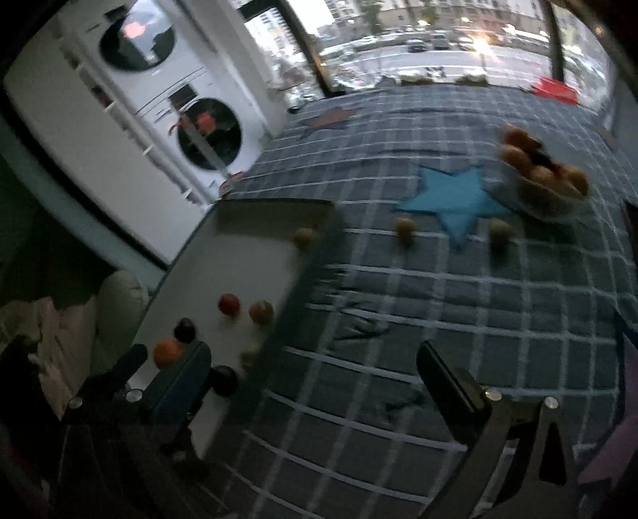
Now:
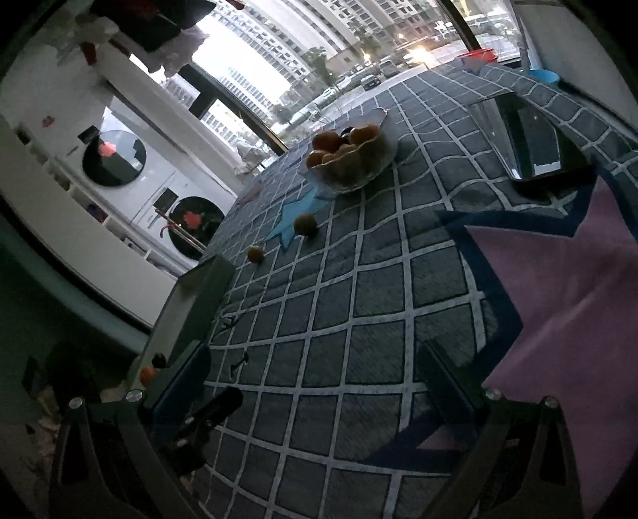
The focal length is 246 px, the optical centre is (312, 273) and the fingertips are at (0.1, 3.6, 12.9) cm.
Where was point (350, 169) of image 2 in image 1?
[557, 204]
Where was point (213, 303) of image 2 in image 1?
[313, 274]
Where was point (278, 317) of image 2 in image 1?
[471, 356]
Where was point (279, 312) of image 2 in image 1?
[472, 349]
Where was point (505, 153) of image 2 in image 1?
out of view
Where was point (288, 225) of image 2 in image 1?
[451, 209]
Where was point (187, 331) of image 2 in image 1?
[285, 313]
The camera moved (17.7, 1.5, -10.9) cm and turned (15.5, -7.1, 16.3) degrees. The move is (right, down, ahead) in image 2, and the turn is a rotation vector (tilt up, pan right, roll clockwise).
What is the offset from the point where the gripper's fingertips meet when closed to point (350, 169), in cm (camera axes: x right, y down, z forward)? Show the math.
Same point in image 1: (557, 204)
Lens distortion: too large to triangulate
Estimated depth ≈ 22.4 cm
Right of the camera ≈ 3.7 cm
Down from the camera ≈ -10.2 cm
Offset = (right, down, depth) - fingertips = (3.7, -10.2, 22.4) - (0.1, 3.6, 12.9) = (3.6, -13.8, 9.5) cm
Would closing now pinch that exact spot? no
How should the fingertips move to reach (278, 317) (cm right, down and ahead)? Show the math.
Same point in image 1: (471, 356)
Lens distortion: too large to triangulate
Estimated depth ≈ 21.7 cm
Right of the camera ≈ -3.1 cm
Down from the camera ≈ 4.0 cm
Offset = (right, down, depth) - fingertips = (-3.1, 4.0, 21.7) - (0.1, 3.6, 12.9) = (-3.2, 0.4, 8.8) cm
Would closing now pinch that exact spot? no
